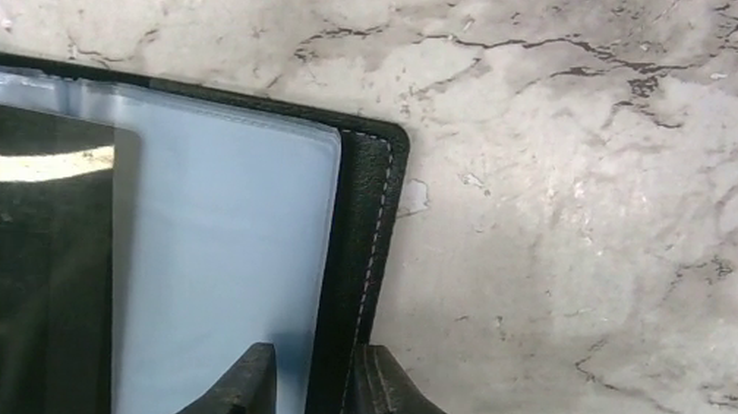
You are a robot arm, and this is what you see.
<question>Looking at the image, how far left or right of the fingertips is the black card holder at (374, 139)?</question>
<answer>For the black card holder at (374, 139): 1.3 cm to the right.</answer>
<question>What is the forward (approach-axis) distance from the jaw tips to the black card holder at (374, 139)?</question>
<answer>3.1 cm or so.</answer>
